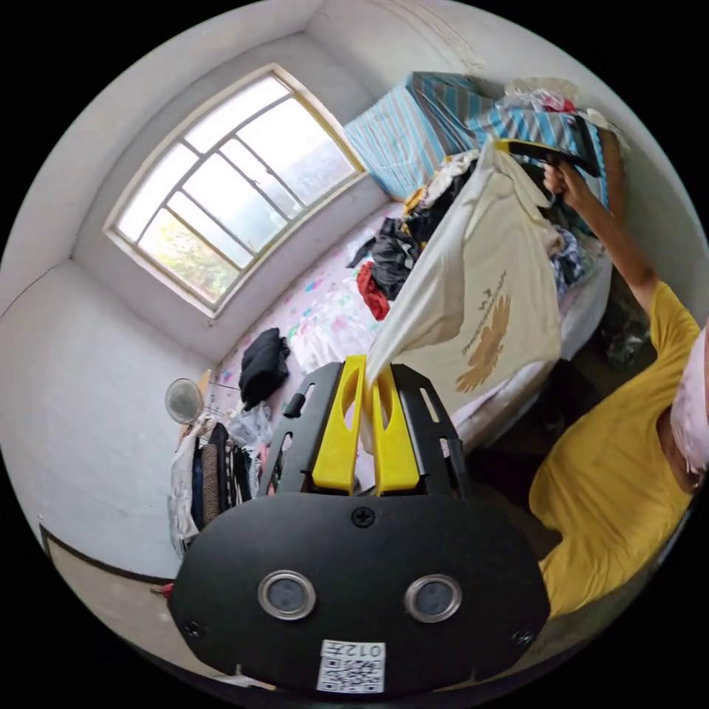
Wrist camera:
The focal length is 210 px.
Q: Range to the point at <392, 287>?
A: That's 1.28m.
